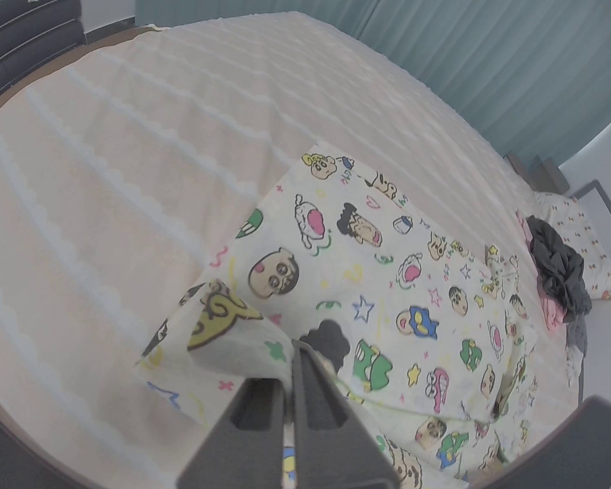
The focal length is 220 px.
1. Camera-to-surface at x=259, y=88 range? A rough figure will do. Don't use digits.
Thirty centimetres
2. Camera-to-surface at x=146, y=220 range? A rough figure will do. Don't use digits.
Sixteen centimetres
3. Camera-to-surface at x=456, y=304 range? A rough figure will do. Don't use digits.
Twenty-seven centimetres
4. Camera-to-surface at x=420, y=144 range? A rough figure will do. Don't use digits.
Forty-four centimetres
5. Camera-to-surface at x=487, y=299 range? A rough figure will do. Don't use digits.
Thirty centimetres
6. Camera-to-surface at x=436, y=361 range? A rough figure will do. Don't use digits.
Twenty-one centimetres
